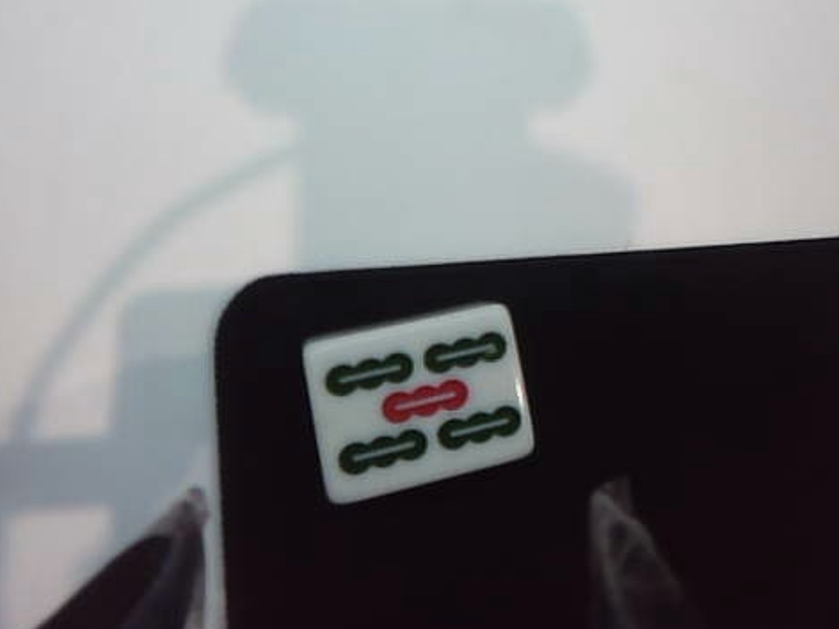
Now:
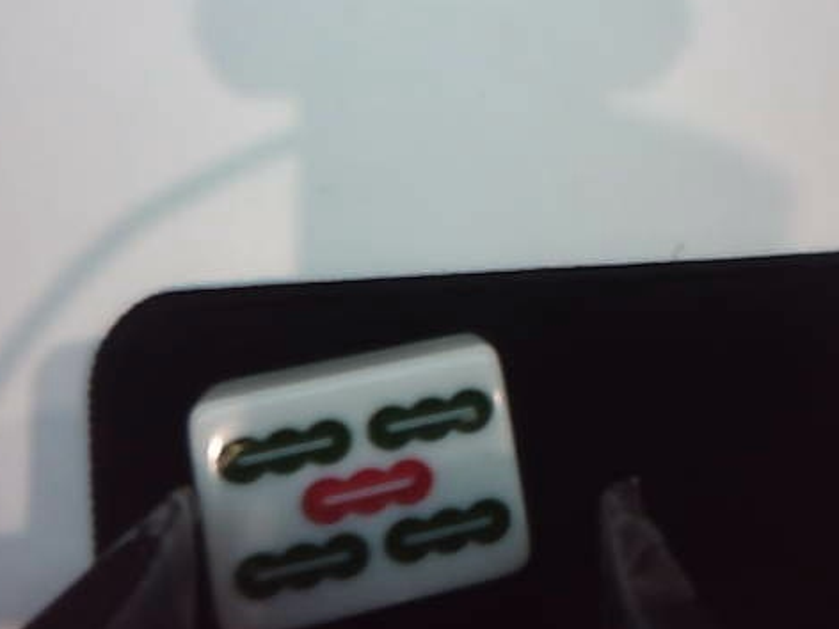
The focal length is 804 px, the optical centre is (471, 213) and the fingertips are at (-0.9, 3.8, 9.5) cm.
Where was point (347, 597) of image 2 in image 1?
[414, 472]
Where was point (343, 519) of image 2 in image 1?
[410, 419]
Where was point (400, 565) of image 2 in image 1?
[449, 450]
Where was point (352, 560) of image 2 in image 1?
[417, 447]
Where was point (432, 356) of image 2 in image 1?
[464, 312]
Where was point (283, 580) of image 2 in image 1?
[371, 460]
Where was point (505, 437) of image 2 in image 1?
[515, 365]
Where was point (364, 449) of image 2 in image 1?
[422, 372]
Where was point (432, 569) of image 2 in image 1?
[471, 453]
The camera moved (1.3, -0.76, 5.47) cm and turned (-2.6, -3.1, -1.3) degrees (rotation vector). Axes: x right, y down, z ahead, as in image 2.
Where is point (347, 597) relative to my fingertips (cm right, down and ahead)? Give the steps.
Same point in image 1: (414, 472)
Lens distortion: small
With the camera's turn undone = (414, 472) rotated by (2.6, 3.1, 1.3) degrees = (453, 431)
Parallax in y = 431 - 597 = -166 px
Pixels from centre = 431 - 213 = 218 px
Depth = (focal length * move down - pixels from centre * move ahead) / parallax = (804 * (-0.76) - 218 * 5.47) / (-166) = (-611.04 - 1192.46) / (-166) = -1803.5 / (-166) = 10.9 cm
Right of the camera = (x - centre x) * depth / focal length = (347 - 471) * 10.9 / 804 = -1.7 cm
Down from the camera = (y - centre y) * depth / focal length = (597 - 213) * 10.9 / 804 = 5.2 cm
From the fingertips = (right, down, depth) - fingertips = (-1.7, 5.2, 10.9) - (-0.9, 3.8, 9.5) = (-0.8, 1.4, 1.4) cm
Between the fingers? no
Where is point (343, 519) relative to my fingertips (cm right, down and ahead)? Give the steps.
Same point in image 1: (410, 419)
Lens distortion: small
With the camera's turn undone = (410, 419) rotated by (2.6, 3.1, 1.3) degrees = (450, 379)
Parallax in y = 379 - 519 = -140 px
Pixels from centre = 379 - 213 = 166 px
Depth = (focal length * move down - pixels from centre * move ahead) / parallax = (804 * (-0.76) - 166 * 5.47) / (-140) = (-611.04 - 908.02) / (-140) = -1519.06 / (-140) = 10.9 cm
Right of the camera = (x - centre x) * depth / focal length = (343 - 471) * 10.9 / 804 = -1.7 cm
Down from the camera = (y - centre y) * depth / focal length = (519 - 213) * 10.9 / 804 = 4.1 cm
From the fingertips = (right, down, depth) - fingertips = (-1.7, 4.1, 10.9) - (-0.9, 3.8, 9.5) = (-0.8, 0.3, 1.4) cm
Between the fingers? maybe
